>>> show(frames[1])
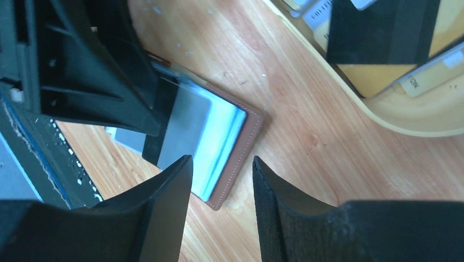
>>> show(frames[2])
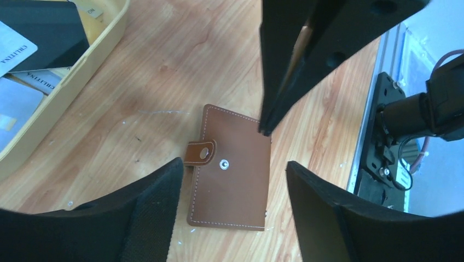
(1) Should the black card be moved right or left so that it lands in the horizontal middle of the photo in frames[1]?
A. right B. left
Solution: B
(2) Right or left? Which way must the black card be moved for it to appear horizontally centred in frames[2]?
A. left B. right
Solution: B
